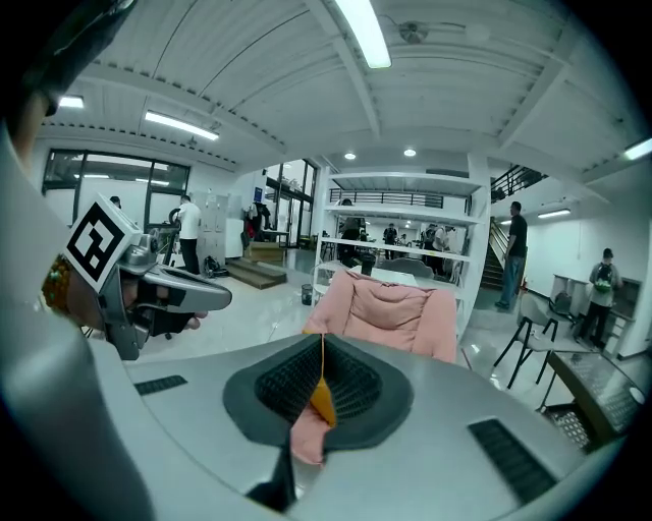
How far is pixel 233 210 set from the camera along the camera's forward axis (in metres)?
3.878

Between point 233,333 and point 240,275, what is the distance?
1.838m

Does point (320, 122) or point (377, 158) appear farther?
point (377, 158)

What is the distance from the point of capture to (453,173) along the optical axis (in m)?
4.538

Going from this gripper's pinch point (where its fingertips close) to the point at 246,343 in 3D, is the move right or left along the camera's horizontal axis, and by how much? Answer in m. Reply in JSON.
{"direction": "left", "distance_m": 0.782}

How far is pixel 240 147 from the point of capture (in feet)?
9.258

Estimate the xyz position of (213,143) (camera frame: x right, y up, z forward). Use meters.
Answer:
(-2.497, 2.542, 2.508)

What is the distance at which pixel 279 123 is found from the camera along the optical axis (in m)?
2.082

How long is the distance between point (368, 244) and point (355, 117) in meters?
2.003

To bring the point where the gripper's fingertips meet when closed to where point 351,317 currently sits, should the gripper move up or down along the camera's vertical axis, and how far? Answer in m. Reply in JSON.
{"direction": "down", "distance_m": 0.267}

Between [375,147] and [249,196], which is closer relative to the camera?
[375,147]

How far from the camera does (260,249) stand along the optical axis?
364.1cm

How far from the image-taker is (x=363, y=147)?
7.422 feet

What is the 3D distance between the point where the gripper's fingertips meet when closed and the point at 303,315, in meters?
2.023

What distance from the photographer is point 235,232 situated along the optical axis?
12.640 feet

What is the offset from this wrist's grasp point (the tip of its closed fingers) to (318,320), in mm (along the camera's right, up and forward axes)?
(-26, -241, 587)

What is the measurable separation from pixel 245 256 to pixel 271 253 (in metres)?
0.906

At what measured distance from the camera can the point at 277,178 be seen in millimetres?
5423

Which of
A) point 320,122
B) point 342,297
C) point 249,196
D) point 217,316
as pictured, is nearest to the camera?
point 342,297

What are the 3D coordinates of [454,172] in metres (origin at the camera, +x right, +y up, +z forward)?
(5.050, 3.328, 4.487)

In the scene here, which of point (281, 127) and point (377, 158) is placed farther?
point (377, 158)

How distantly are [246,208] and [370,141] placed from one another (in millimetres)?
3959

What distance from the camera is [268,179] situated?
5067 mm

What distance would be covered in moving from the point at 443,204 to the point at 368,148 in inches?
199.03

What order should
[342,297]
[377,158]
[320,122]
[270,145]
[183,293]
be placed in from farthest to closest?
[377,158] → [270,145] → [320,122] → [342,297] → [183,293]

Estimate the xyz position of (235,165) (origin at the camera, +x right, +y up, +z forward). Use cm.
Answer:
(-257.2, 265.7, 367.1)

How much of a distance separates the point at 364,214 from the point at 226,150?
3.601 metres
